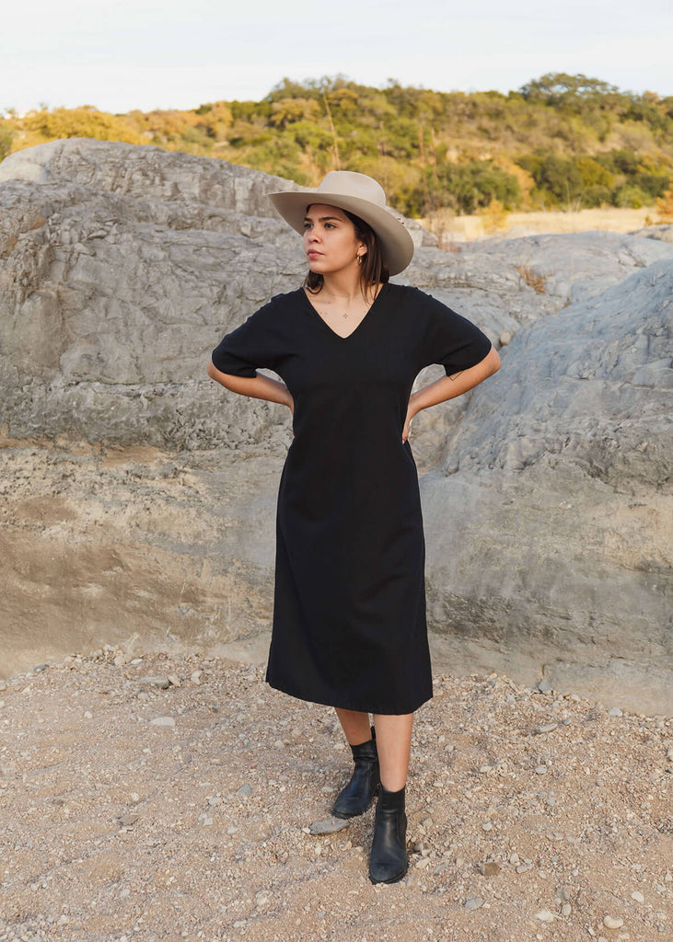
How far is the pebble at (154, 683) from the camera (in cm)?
399.6
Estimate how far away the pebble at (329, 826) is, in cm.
275.4
